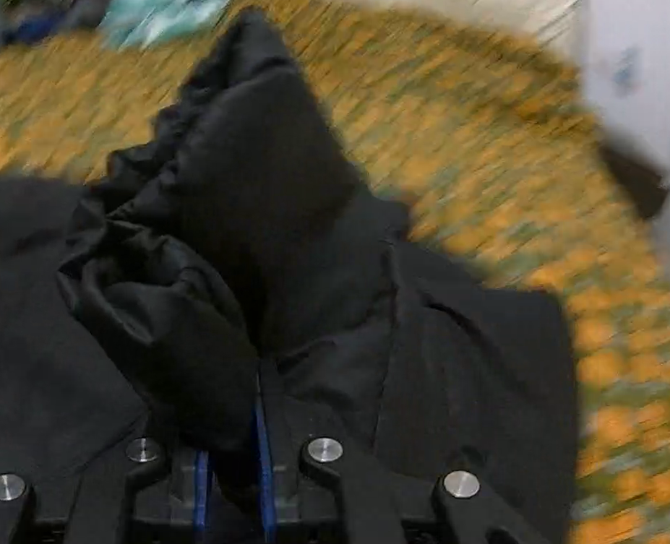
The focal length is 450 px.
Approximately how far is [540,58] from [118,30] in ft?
4.460

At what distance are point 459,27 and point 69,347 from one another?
4.679 ft

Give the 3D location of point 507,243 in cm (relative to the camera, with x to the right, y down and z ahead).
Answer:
(23.3, -3.4, 56.9)

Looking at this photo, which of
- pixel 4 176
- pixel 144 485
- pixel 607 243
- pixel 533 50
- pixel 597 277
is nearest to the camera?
pixel 144 485

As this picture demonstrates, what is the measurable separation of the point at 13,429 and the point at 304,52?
3.961ft

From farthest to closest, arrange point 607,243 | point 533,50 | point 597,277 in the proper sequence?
point 533,50 → point 607,243 → point 597,277

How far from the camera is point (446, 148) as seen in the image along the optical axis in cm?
82.2

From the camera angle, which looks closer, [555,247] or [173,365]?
[173,365]

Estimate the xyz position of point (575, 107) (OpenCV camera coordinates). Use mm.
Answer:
(706, -432, 1074)

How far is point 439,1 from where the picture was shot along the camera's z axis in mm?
1293

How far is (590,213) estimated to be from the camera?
70.8cm

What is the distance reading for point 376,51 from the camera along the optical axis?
1.173 meters

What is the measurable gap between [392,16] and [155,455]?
1484mm

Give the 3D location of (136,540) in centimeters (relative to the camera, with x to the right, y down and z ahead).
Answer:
(-3.0, 4.6, 6.1)

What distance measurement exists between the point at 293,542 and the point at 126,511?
2.9 cm

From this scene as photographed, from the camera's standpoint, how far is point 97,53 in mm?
999

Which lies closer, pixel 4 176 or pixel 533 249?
pixel 4 176

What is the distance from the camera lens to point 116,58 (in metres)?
0.965

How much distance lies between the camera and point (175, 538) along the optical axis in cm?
6.5

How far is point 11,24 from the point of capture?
54.24 inches

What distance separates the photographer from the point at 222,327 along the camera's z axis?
91 mm

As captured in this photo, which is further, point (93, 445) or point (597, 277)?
point (597, 277)

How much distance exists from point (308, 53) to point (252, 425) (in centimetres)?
126.0
